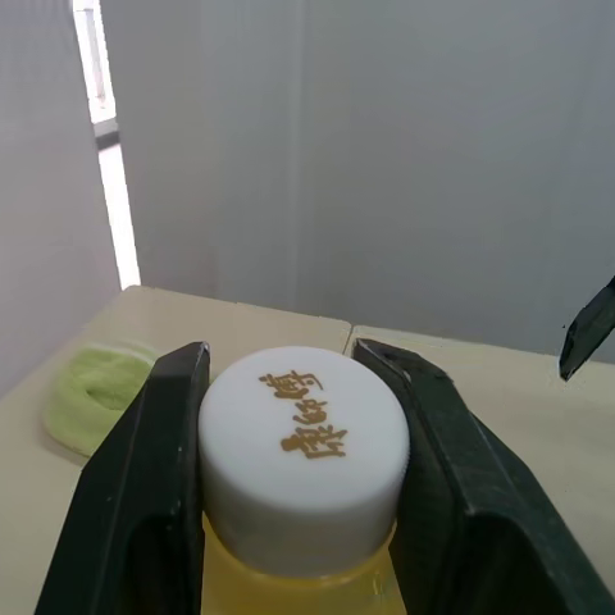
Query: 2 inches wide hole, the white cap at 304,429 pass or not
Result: yes
